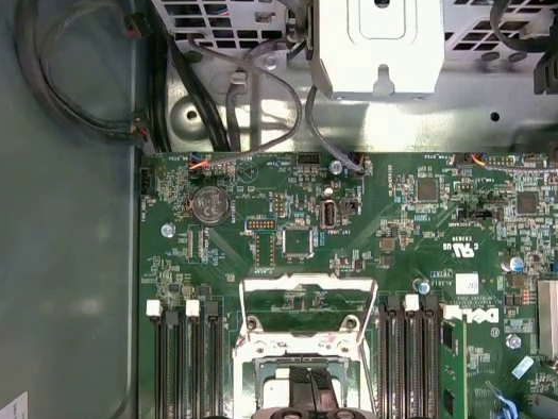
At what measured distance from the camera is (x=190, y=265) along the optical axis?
237 mm

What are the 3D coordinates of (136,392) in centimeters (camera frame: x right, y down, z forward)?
(-7.9, 10.2, 23.4)

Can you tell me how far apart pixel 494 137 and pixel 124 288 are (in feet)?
0.764

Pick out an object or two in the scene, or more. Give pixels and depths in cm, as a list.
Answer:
- metal drive cage (371,20): 15.8 cm
- cpu cover (307,348): 22.7 cm

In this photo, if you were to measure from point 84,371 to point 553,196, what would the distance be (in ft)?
0.853

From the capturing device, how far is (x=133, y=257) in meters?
0.232

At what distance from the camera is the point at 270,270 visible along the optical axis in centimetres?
23.7

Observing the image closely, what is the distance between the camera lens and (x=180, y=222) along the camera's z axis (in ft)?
0.780

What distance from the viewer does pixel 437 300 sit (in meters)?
0.218

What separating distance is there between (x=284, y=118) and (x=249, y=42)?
0.048 meters

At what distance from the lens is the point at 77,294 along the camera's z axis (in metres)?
0.172

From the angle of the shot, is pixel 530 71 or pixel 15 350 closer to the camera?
pixel 15 350

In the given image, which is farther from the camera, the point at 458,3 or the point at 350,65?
the point at 458,3

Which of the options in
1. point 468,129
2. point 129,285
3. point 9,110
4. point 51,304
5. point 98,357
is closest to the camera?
point 9,110

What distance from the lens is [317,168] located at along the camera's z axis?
239 mm

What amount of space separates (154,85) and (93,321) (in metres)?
0.141

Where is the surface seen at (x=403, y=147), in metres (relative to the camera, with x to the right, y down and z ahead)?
(0.075, -0.038, 0.253)

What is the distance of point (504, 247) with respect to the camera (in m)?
0.237
